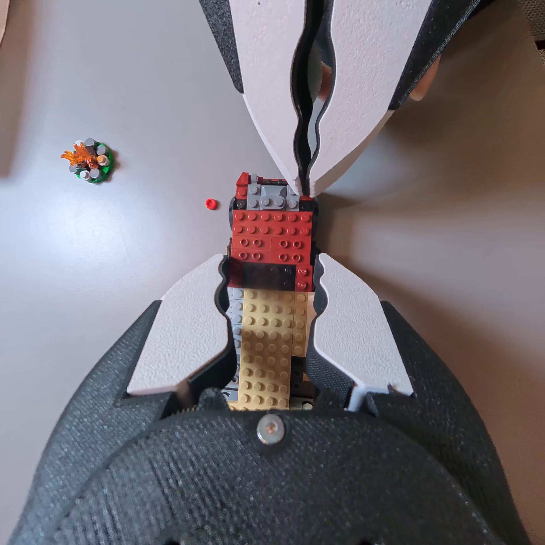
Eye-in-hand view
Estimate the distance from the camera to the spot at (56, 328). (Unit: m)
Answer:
0.178 m.
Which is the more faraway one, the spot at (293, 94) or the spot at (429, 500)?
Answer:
The spot at (293, 94).
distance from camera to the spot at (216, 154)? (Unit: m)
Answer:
0.172 m.
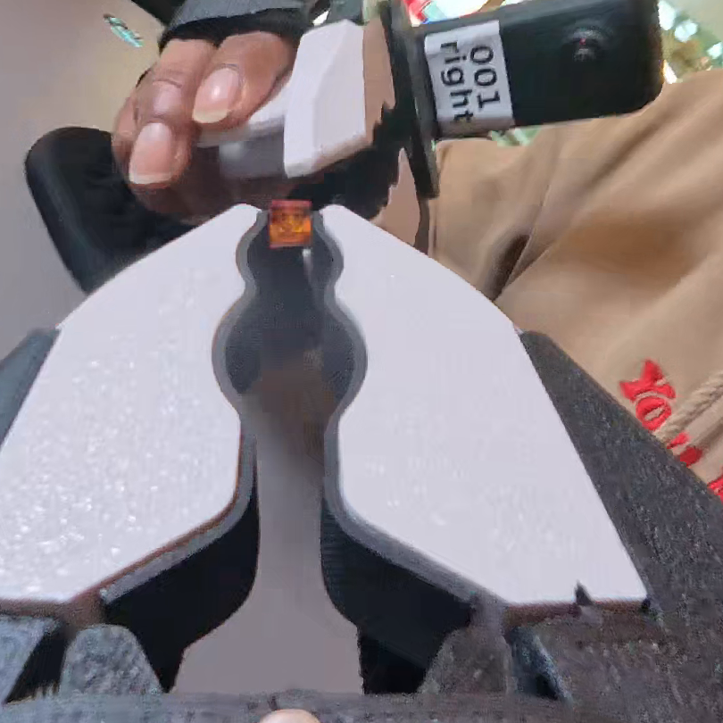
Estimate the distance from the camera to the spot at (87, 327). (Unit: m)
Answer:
0.093 m.
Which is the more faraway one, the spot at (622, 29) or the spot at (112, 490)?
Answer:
The spot at (622, 29).
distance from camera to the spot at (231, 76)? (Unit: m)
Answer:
0.176 m.
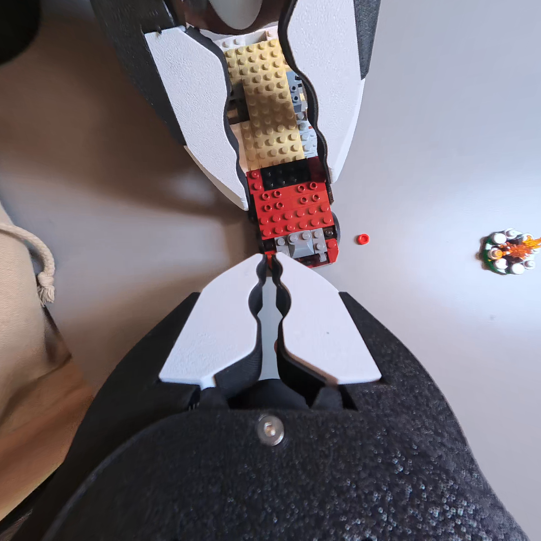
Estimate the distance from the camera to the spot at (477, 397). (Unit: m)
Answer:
0.161 m.
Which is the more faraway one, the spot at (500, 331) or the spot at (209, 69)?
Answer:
The spot at (500, 331).
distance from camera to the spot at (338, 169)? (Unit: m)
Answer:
0.141 m.
